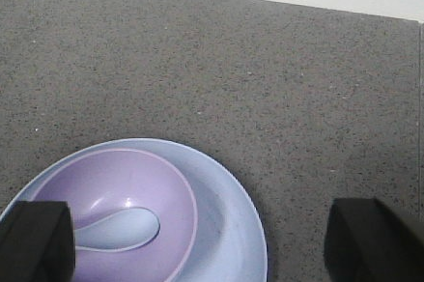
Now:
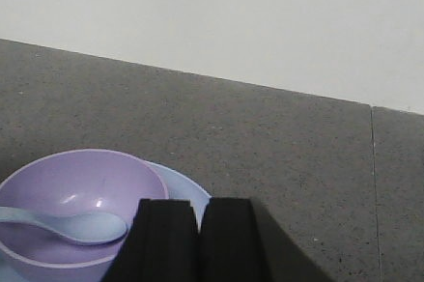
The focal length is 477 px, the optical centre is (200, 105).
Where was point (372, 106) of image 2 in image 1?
[421, 23]
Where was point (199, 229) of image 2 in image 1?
on the gripper
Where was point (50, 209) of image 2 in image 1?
[81, 209]
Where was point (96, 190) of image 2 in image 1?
[123, 187]
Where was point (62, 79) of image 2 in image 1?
[74, 17]
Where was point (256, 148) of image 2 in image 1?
[289, 98]
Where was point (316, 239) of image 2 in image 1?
hidden
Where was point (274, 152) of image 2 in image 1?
[309, 102]
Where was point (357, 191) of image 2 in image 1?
[399, 150]
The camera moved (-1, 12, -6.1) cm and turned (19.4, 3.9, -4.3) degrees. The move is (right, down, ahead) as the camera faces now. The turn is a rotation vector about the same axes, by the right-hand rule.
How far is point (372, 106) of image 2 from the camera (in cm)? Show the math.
Same point in image 1: (421, 23)
Lens distortion: small
Without the rotation = (421, 23) rotated by (-19.4, -3.9, 4.3) degrees = (383, 201)
Disparity in y = 201 - 106 = 95 px
Pixels from centre = 201 - 105 = 96 px
Depth = (focal length * move down - pixels from centre * move ahead) / disparity = (477 * 12 - 96 * (-6.1)) / 95 = (5724 - (-585.6)) / 95 = 6309.6 / 95 = 66.4 cm
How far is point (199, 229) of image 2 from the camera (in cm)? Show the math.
Same point in image 1: it moves with the camera, so can't triangulate
Depth by eye ≈ 10.3 cm
